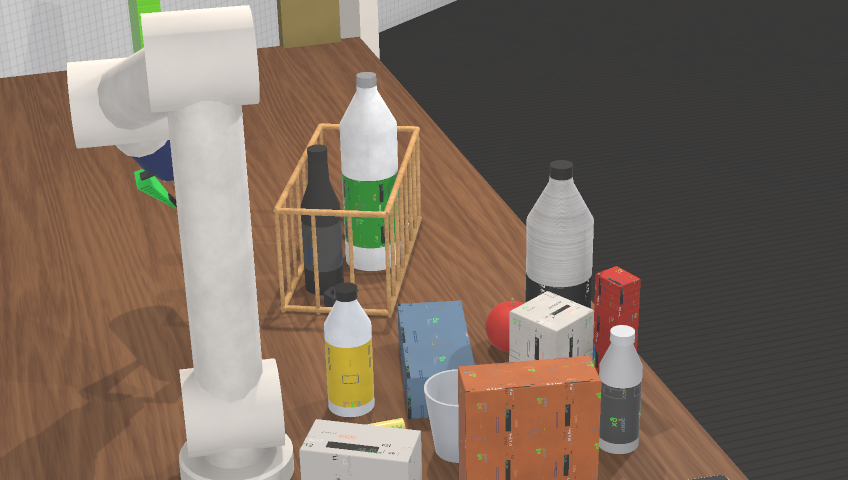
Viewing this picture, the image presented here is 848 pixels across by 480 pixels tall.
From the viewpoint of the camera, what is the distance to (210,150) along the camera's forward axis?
1.58m

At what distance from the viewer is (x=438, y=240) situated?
2391 millimetres

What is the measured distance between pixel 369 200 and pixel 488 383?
720mm

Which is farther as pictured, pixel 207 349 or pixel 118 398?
pixel 118 398

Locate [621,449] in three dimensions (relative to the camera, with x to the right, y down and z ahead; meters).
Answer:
(0.249, 0.264, 1.829)

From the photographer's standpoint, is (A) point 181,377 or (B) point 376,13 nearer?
(A) point 181,377

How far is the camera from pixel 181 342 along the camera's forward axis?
6.909 feet

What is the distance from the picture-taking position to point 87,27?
4538 millimetres

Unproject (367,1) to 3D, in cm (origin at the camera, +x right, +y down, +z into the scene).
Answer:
(-15.5, -65.6, 399.9)

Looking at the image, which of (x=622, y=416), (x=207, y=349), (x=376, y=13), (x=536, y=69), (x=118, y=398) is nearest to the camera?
(x=207, y=349)

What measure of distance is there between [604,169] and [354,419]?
2.68 metres

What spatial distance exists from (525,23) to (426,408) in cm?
406.4

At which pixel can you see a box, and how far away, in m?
(430,347), 1.954 m

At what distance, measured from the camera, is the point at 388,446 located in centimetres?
171.5

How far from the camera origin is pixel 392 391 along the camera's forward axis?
6.480 ft

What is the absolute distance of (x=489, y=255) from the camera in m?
2.34

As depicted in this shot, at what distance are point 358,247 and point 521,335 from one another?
21.35 inches

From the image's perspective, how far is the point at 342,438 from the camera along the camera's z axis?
5.681ft
